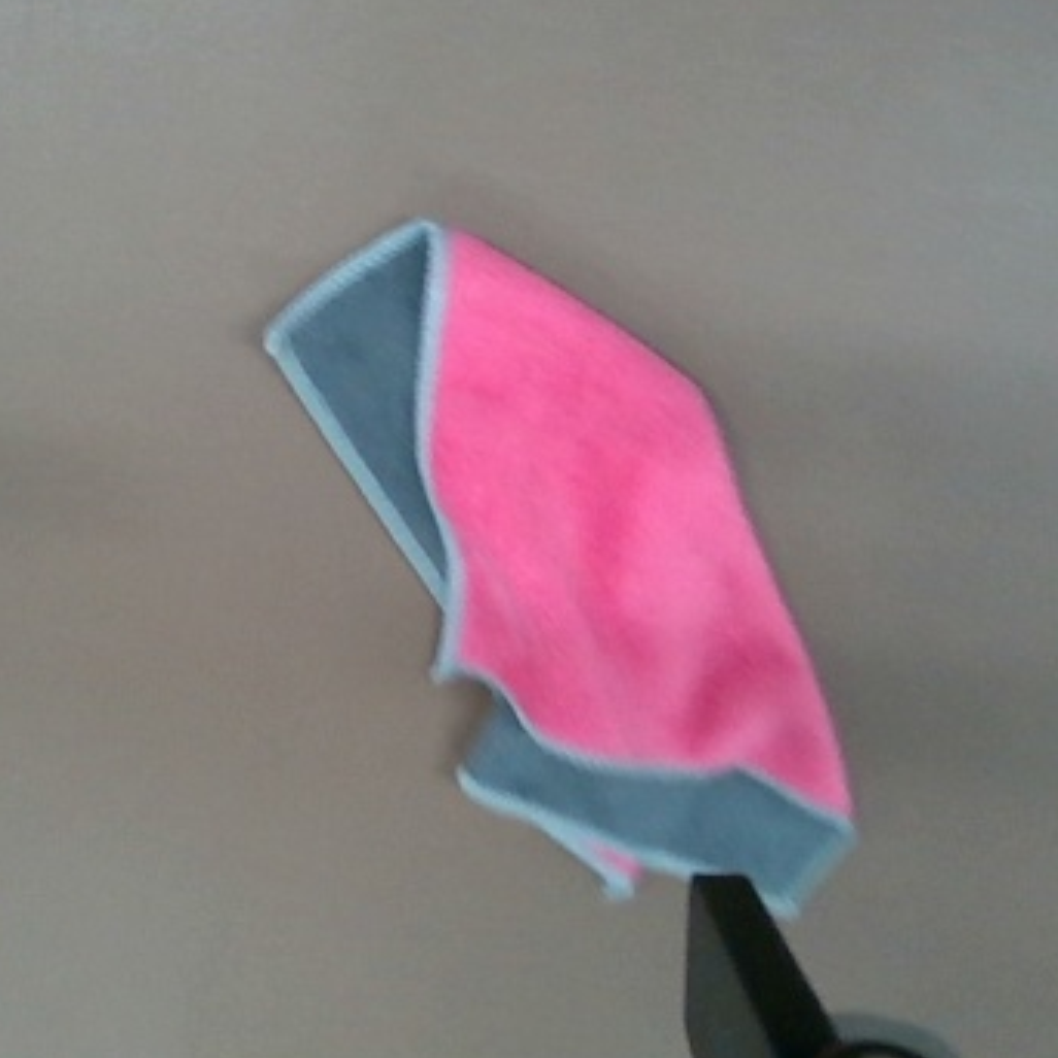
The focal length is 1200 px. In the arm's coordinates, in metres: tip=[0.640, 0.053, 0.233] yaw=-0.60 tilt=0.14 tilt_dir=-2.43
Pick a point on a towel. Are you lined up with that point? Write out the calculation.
Towel: at (546, 471)
Where the gripper would land: (409, 469)
Error right in the picture ≈ 0.045 m
Error up in the picture ≈ 0.000 m
Picture right, in the arm's axes = (cos(yaw), sin(yaw)) = (cos(-0.60), sin(-0.60)) = (0.825, -0.565)
Picture up, in the arm's axes = (-sin(yaw), cos(yaw)) = (0.565, 0.825)
Move = error right × picture right + error up × picture up = 0.045 × (0.825, -0.565) + 0.000 × (0.565, 0.825) = (0.037, -0.025) m
New position = tip + move = (0.640, 0.053) + (0.037, -0.025) = (0.677, 0.028) m
Length of the move = √(0.037² + (-0.025)²) = 0.045 m
Lined up (within 0.02 m)? 0.045 ≥ 0.02, so no
